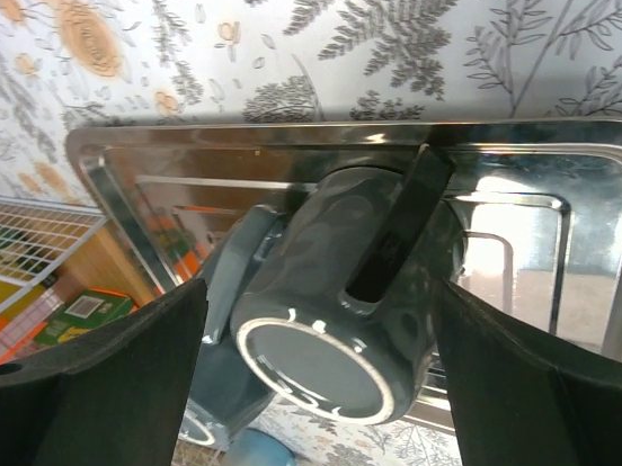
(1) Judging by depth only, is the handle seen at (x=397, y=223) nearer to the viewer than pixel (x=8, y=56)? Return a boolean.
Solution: True
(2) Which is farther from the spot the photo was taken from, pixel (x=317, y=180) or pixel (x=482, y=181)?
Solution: Pixel (x=317, y=180).
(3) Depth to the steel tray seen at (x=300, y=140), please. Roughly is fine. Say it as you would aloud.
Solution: Two hundred five millimetres.
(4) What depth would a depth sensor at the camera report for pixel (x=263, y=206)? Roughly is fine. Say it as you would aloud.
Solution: Two hundred thirty millimetres.
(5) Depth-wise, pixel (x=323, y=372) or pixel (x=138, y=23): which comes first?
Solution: Pixel (x=323, y=372).
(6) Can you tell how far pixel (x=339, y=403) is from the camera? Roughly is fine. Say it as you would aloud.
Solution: One hundred eighty-nine millimetres.
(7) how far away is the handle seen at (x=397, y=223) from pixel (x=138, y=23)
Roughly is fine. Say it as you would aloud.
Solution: One hundred sixty-four millimetres.
